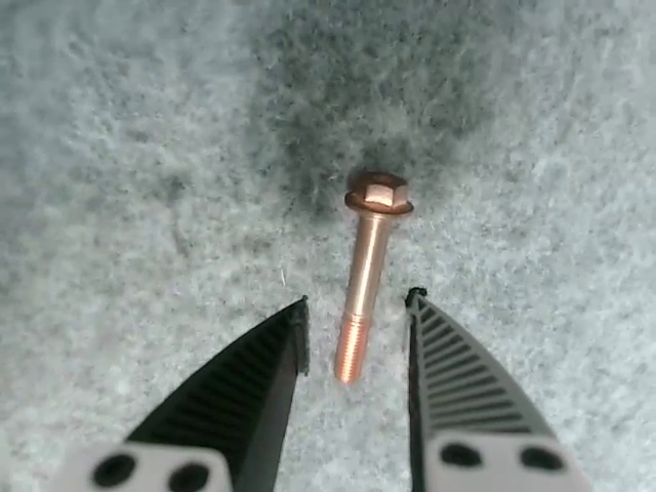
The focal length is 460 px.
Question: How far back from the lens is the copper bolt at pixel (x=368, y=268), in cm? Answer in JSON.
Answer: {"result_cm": 14.4}

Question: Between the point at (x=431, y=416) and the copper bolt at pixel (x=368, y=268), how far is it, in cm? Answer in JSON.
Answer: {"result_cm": 6.3}

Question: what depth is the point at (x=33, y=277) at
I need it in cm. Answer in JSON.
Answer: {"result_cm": 12.4}

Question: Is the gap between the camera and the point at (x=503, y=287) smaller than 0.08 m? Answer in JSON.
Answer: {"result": false}

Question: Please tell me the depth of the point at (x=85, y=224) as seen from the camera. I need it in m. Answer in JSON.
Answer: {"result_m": 0.124}

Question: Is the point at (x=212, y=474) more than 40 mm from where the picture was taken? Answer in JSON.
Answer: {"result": true}

